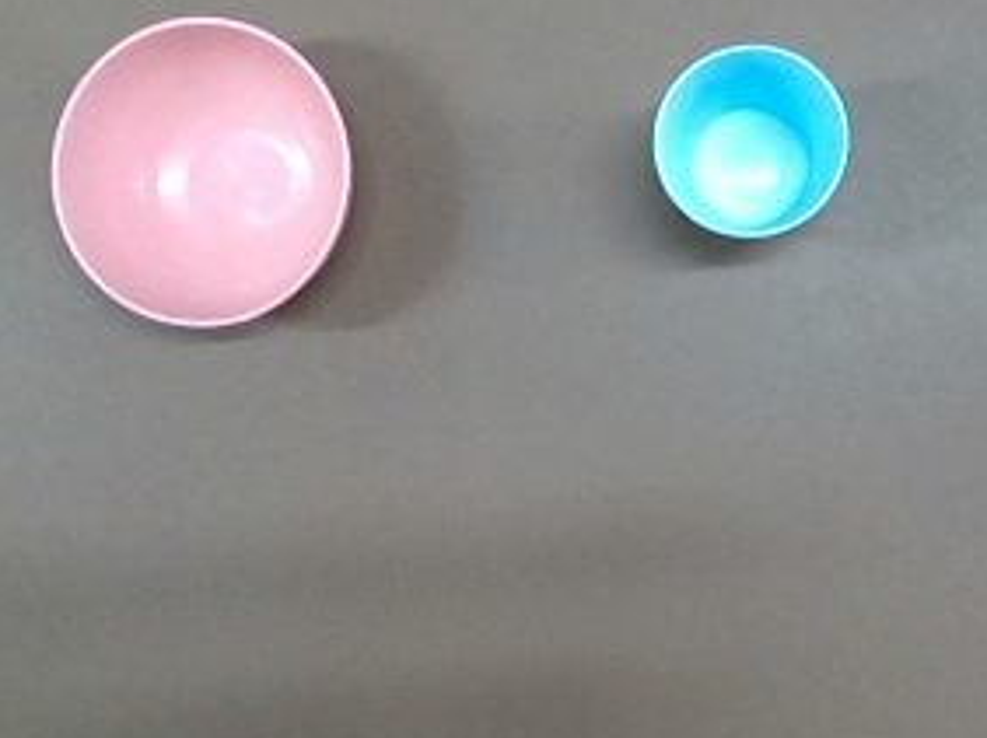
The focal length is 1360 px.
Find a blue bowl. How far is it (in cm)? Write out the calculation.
Position in the image: (754, 127)
Edge pixels: (656, 141), (848, 141)
Size in the image = 848 - 656 = 192 px
True size ≈ 8.1 cm
Distance = focal length · true size / size in the image = 1360 · 8.1 / 192 = 57.4 cm
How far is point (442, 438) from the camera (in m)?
0.632
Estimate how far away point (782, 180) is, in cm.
60.3
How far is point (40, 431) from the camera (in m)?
0.653
